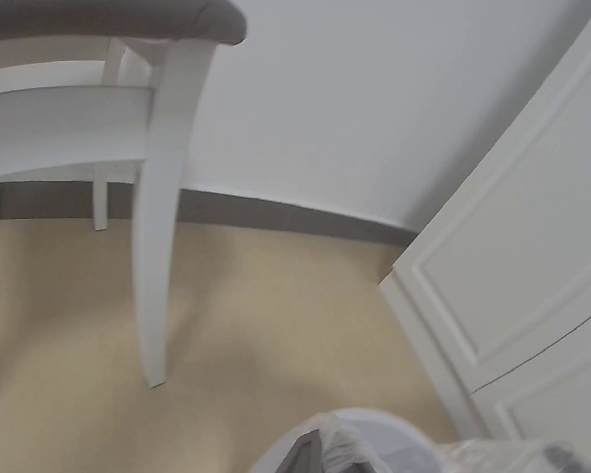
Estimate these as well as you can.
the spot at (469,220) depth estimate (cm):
54.1
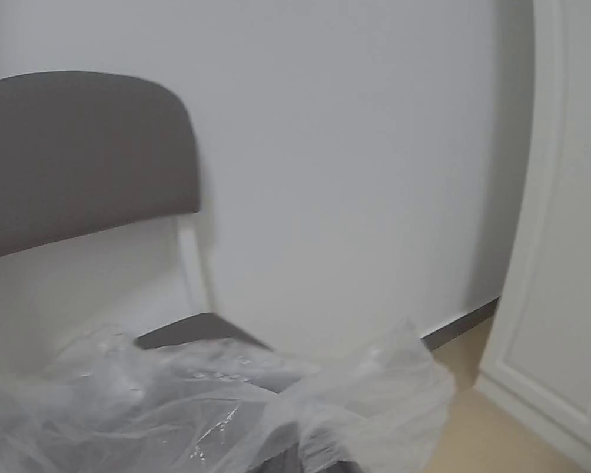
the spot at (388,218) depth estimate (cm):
70.5
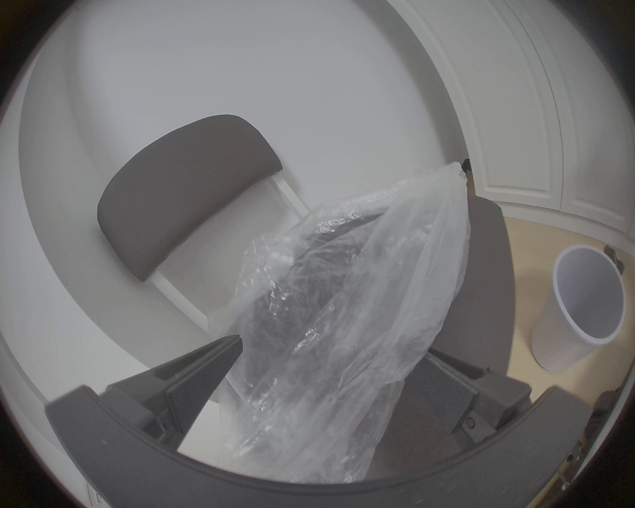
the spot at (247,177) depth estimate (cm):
31.7
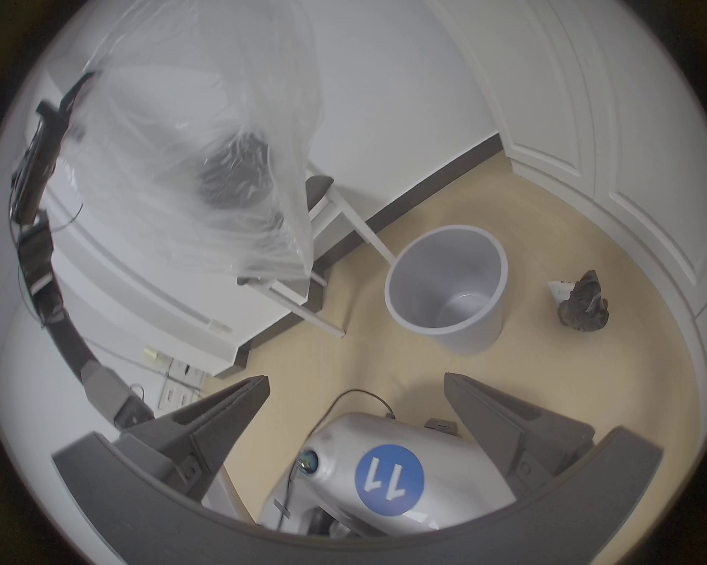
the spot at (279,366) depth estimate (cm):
92.6
